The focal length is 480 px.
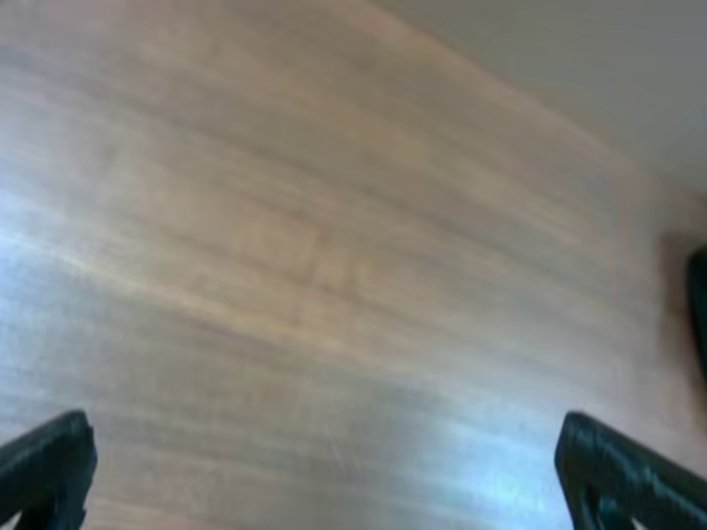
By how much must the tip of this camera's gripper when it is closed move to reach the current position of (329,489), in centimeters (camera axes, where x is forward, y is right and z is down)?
(22.8, -1.1, 11.9)

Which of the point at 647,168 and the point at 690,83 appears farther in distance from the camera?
the point at 647,168

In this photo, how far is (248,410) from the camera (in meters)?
0.315

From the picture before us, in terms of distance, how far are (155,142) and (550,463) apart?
0.415 meters

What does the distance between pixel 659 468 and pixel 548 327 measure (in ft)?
1.387

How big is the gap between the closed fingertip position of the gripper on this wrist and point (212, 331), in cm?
24.4

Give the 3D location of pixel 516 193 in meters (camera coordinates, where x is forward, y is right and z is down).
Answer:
(0.511, 0.170, -0.075)

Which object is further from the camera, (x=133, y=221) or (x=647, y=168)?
(x=647, y=168)

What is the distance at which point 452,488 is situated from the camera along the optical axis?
1.200ft

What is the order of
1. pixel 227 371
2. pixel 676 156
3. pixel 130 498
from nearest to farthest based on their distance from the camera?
pixel 130 498 → pixel 227 371 → pixel 676 156

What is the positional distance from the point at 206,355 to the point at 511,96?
1.497 ft

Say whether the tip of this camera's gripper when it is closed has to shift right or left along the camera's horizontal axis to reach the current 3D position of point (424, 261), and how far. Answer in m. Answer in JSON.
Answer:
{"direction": "right", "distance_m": 0.068}

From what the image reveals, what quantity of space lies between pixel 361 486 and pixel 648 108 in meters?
0.529

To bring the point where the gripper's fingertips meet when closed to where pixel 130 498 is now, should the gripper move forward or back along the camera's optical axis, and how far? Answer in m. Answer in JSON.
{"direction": "forward", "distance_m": 0.174}

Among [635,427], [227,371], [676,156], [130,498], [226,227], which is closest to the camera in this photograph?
[130,498]

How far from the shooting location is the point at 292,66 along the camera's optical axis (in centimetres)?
43.1

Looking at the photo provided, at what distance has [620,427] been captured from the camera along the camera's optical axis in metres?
0.469

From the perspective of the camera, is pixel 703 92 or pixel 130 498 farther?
pixel 703 92

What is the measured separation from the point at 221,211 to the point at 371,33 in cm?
27.0

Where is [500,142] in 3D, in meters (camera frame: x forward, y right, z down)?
(0.528, 0.159, -0.134)

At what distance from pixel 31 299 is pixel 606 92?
59.9cm

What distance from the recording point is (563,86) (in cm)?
55.8

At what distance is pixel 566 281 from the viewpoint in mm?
502

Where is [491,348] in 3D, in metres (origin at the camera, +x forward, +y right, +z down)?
(0.427, 0.121, 0.073)

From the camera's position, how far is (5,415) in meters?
0.254

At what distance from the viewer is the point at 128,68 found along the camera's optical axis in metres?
0.357

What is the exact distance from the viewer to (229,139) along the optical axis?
0.377m
